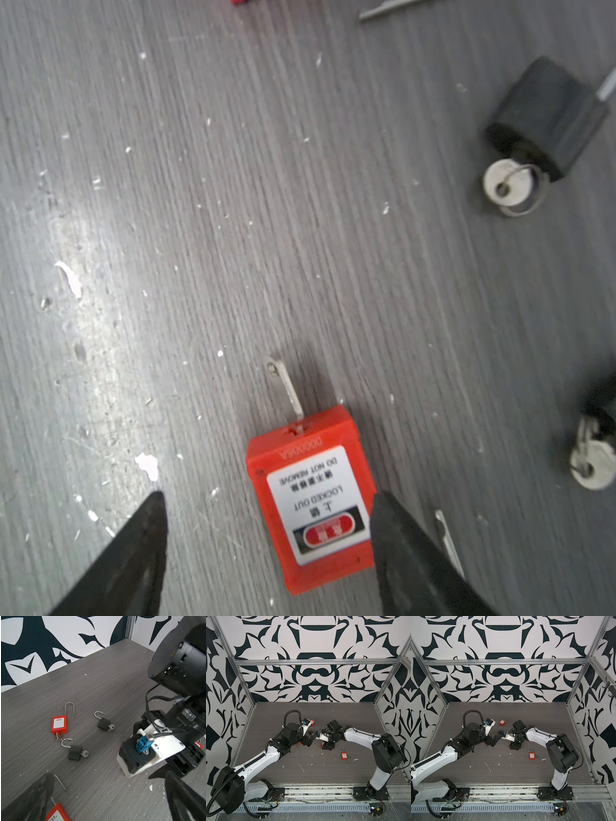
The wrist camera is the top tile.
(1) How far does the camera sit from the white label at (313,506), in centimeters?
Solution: about 11.5 cm
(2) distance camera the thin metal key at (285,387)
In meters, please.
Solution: about 0.134 m
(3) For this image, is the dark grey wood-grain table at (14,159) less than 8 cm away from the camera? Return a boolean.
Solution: false
